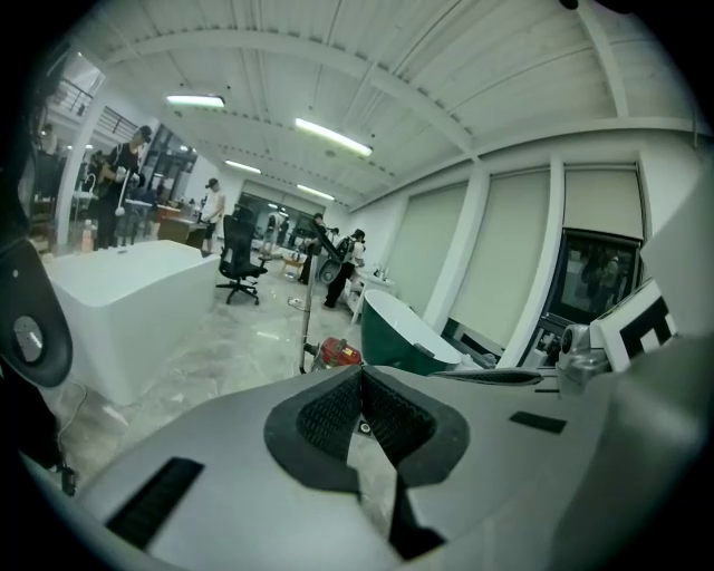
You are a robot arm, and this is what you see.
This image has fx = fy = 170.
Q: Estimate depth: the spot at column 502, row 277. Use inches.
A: 54.9 inches
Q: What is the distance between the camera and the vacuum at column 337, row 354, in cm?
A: 95.9 centimeters
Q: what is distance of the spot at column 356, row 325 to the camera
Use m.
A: 2.638 meters
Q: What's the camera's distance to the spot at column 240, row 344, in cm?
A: 122.7 centimeters
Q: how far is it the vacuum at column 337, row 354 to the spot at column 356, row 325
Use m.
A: 1.699 meters
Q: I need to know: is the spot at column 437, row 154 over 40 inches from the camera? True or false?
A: True
